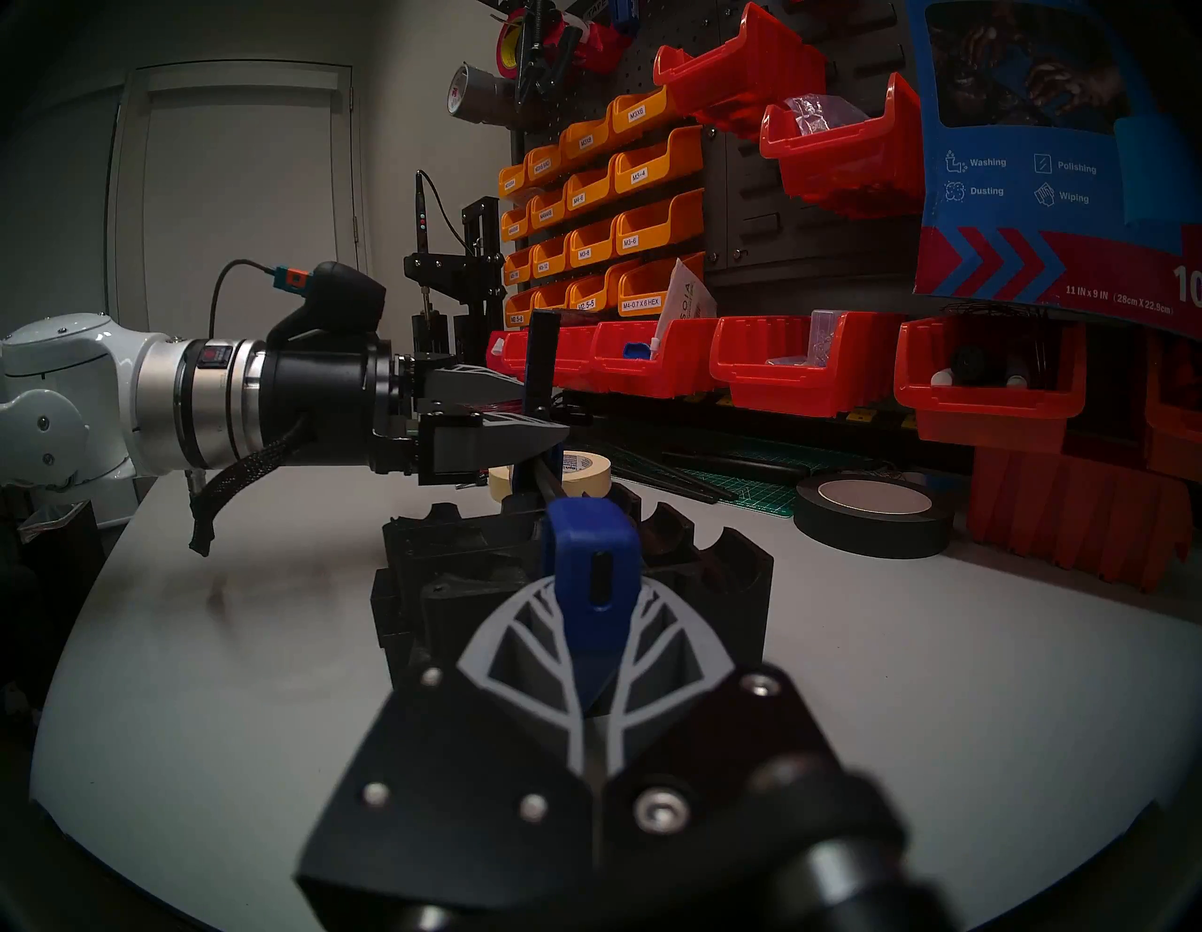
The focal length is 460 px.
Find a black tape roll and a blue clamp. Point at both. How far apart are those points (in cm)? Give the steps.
Black tape roll: at (870, 516), depth ≈ 28.2 cm
Blue clamp: at (594, 551), depth ≈ 11.4 cm
Difference across the image ≈ 18.0 cm
Depth difference = 28.2 − 11.4 = 16.8 cm
Straight-line distance = √(difference across the image² + depth difference²) = √(18.0² + 16.8²) = 24.6 cm
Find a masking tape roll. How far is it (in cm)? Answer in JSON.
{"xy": [586, 470], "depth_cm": 40.4}
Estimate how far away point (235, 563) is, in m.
0.292
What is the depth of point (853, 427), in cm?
51.1
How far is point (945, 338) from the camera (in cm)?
26.5
